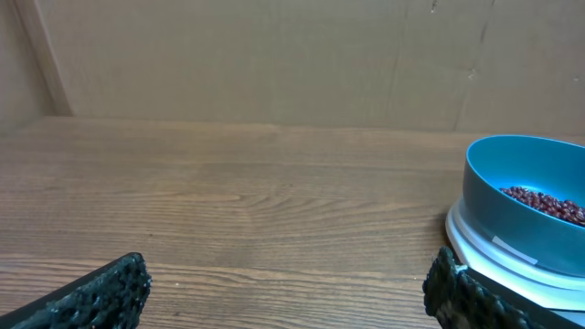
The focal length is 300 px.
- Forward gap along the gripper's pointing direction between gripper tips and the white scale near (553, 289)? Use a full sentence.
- For the fingertips to be even with the white scale near (553, 289), the arm must advance 4.5 in.
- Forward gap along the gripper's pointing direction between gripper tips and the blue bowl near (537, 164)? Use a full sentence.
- For the fingertips to be even with the blue bowl near (537, 164), the arm must advance 9.4 in.
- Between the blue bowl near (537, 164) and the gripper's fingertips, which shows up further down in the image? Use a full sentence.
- In the image, the gripper's fingertips appear further down.
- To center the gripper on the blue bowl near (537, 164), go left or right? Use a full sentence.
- From the hand's current position, the blue bowl near (537, 164) is to the right.
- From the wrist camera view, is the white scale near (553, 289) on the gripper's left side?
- no
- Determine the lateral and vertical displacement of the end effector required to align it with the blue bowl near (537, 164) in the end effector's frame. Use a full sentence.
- The sideways and vertical offset from the gripper's axis to the blue bowl near (537, 164) is 11.1 in right and 3.0 in down.
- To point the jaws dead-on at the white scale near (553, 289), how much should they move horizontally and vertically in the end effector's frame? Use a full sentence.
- The sideways and vertical offset from the gripper's axis to the white scale near (553, 289) is 8.9 in right and 5.4 in down.
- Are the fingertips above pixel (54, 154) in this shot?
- No.
